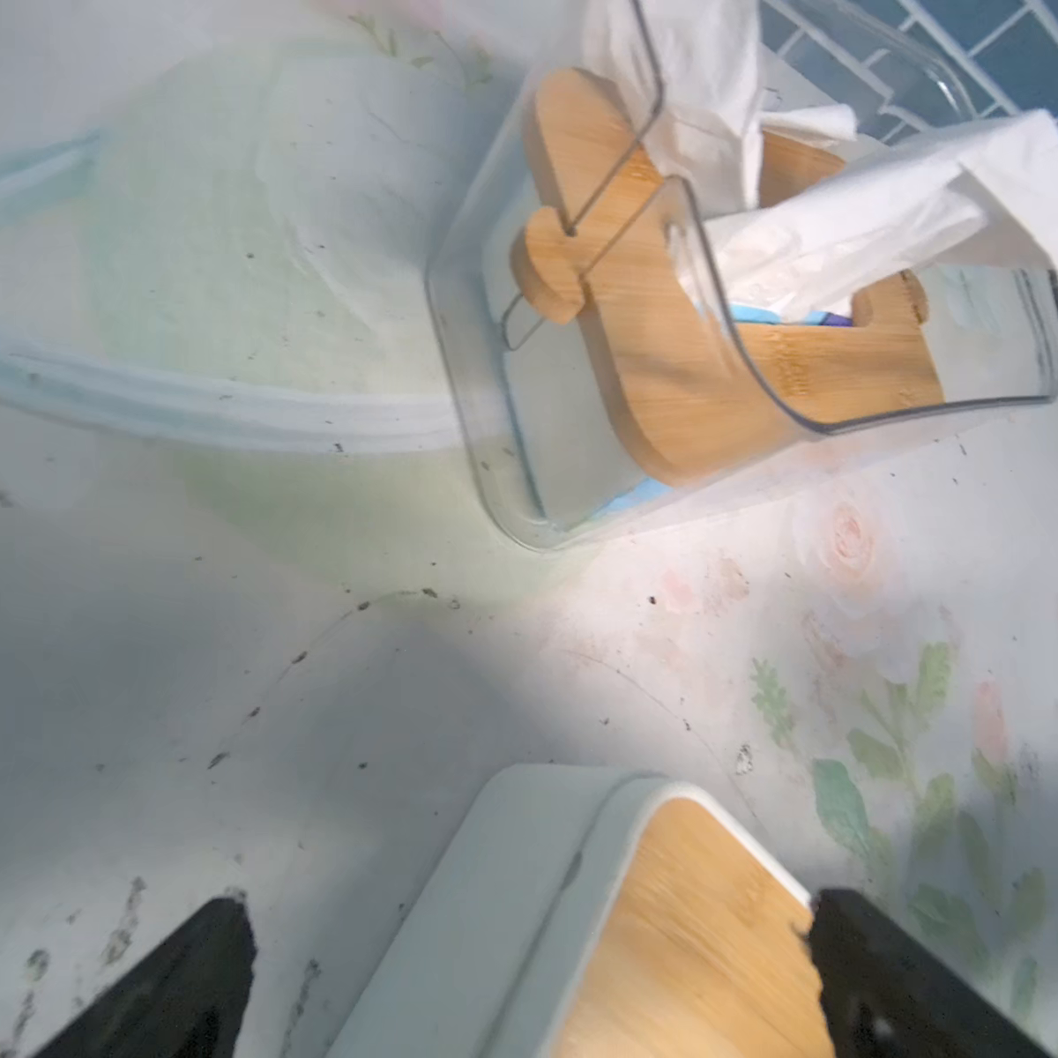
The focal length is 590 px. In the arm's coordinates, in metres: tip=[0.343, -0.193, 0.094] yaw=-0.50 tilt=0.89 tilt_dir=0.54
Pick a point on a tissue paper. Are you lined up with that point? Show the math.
Tissue paper: at (977, 192)
Spot straight below the gripper: (368, 833)
Error right in the picture: about 0.095 m
Error up in the picture: about 0.142 m
Picture right, in the arm's axes = (cos(yaw), sin(yaw)) = (cos(-0.50), sin(-0.50)) = (0.878, -0.479)
Picture up, in the arm's axes = (-sin(yaw), cos(yaw)) = (0.479, 0.878)
Move = error right * picture right + error up * picture up = 0.095 * (0.878, -0.479) + 0.142 * (0.479, 0.878) = (0.151, 0.079) m
Target = tip + move = (0.343, -0.193) + (0.151, 0.079) = (0.494, -0.114) m
Distance to move = sqrt(0.151^2 + 0.079^2) = 0.170 m
Lined up (within 0.02 m)? 0.170 >= 0.02, so no
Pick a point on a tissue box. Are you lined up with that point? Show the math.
Tissue box: at (642, 413)
Spot straight below the gripper: (368, 833)
Error right in the picture: about 0.034 m
Error up in the picture: about 0.094 m
Picture right, in the arm's axes = (cos(yaw), sin(yaw)) = (cos(-0.50), sin(-0.50)) = (0.878, -0.479)
Picture up, in the arm's axes = (-sin(yaw), cos(yaw)) = (0.479, 0.878)
Move = error right * picture right + error up * picture up = 0.034 * (0.878, -0.479) + 0.094 * (0.479, 0.878) = (0.075, 0.066) m
Target = tip + move = (0.343, -0.193) + (0.075, 0.066) = (0.418, -0.127) m
Distance to move = sqrt(0.075^2 + 0.066^2) = 0.100 m
Lined up (within 0.02 m)? 0.100 >= 0.02, so no
